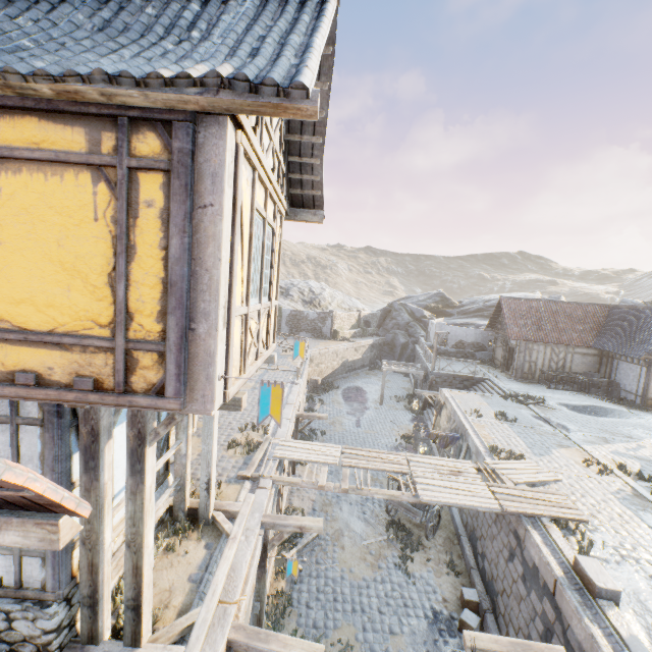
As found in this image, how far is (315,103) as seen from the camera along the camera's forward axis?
9.16ft

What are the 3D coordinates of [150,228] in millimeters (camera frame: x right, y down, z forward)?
(-1766, -977, 3275)

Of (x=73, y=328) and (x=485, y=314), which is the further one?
(x=485, y=314)

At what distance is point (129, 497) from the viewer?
4285 millimetres

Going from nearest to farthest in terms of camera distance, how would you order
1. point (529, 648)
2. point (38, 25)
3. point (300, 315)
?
1. point (38, 25)
2. point (529, 648)
3. point (300, 315)

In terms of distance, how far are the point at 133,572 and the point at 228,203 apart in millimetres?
4969

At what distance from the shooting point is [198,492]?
27.3 feet

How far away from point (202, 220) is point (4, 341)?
2439 millimetres

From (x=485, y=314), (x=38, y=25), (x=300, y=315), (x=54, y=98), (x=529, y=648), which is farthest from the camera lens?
(x=485, y=314)

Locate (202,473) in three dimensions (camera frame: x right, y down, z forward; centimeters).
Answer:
(-270, 321, 711)

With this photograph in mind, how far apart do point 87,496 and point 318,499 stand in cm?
1094

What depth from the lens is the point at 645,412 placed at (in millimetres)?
18469

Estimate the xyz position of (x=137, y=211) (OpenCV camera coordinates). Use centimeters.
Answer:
(-189, -115, 326)

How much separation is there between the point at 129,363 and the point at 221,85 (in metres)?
2.78

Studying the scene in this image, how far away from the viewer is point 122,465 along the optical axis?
555cm

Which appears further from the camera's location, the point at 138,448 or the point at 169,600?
the point at 169,600

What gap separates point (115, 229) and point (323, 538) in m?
12.0

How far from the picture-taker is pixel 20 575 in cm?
432

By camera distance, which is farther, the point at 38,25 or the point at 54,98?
the point at 38,25

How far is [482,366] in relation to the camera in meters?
28.0

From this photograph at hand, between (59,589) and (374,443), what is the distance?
53.9ft

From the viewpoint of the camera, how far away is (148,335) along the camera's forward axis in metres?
3.39

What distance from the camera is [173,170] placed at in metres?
3.18
